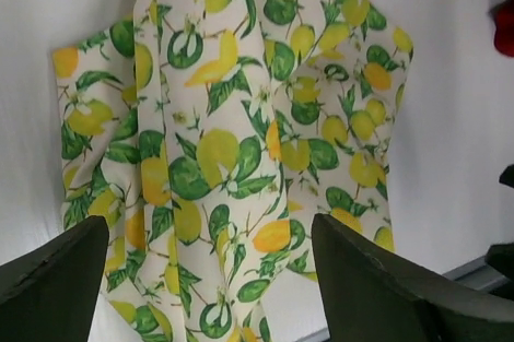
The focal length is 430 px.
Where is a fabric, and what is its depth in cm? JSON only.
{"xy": [228, 115], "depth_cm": 20.2}
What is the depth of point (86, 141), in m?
0.232
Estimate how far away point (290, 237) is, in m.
0.238
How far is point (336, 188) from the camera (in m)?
0.258
